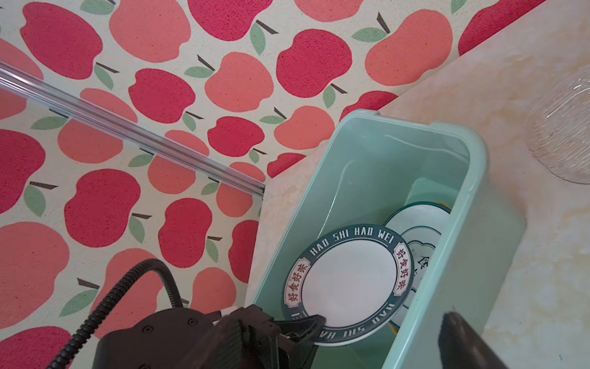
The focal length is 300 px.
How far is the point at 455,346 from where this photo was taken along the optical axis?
3.00 inches

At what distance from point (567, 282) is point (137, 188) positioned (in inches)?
36.41

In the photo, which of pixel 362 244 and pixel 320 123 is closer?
pixel 362 244

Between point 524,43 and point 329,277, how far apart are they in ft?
1.578

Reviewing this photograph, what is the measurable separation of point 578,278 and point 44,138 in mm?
1037

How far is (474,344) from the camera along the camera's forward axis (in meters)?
0.074

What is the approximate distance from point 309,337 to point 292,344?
0.032 metres

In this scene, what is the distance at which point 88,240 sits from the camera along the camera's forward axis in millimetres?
781

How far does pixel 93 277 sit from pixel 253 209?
0.455 meters

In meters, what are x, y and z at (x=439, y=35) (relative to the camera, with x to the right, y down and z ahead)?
(0.285, -0.275, 0.539)

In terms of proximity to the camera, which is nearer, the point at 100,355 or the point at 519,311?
the point at 100,355

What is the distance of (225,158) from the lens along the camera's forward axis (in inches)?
38.95

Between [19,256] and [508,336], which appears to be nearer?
[508,336]

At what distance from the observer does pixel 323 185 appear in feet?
1.558

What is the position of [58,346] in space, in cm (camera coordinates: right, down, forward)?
(-45.7, 29.4, 70.2)

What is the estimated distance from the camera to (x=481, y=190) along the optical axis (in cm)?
25.3

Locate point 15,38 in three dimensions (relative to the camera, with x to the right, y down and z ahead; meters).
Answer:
(-0.580, -0.292, 0.707)

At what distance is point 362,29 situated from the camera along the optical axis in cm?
56.3

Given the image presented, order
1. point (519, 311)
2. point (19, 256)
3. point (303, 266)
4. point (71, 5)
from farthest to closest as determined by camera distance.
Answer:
point (19, 256)
point (71, 5)
point (303, 266)
point (519, 311)

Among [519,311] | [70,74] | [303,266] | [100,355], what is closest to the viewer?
[100,355]

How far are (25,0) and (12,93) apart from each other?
0.241m

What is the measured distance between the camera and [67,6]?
630 millimetres

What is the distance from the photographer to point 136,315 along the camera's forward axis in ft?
2.601
